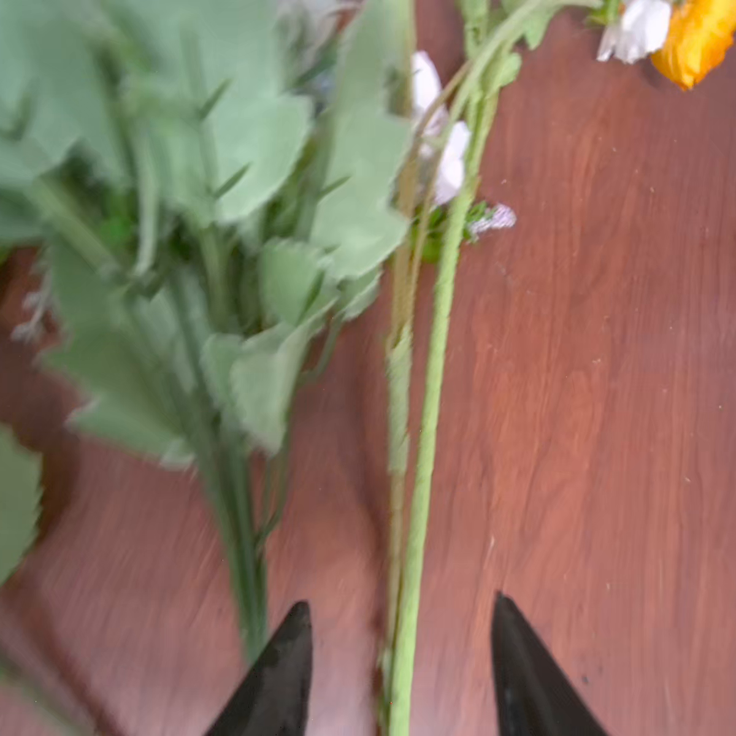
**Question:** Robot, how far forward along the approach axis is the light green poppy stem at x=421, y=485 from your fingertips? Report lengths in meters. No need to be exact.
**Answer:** ~0.05 m.

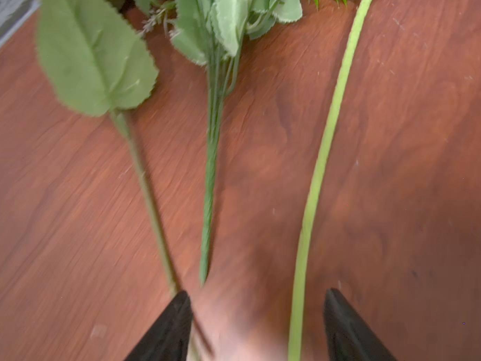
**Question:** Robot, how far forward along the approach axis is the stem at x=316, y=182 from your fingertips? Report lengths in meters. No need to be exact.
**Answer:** ~0.07 m.

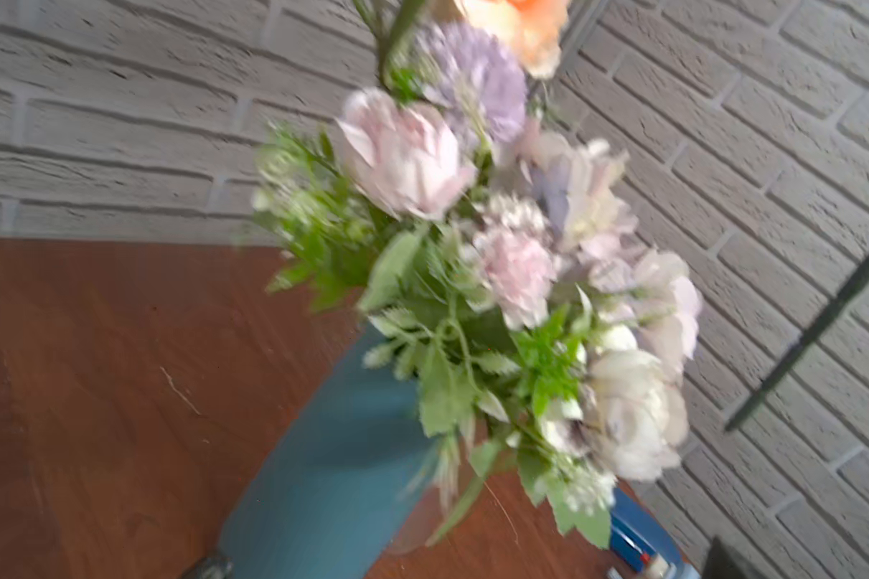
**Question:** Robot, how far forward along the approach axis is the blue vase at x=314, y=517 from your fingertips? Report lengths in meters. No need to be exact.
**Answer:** ~0.13 m.

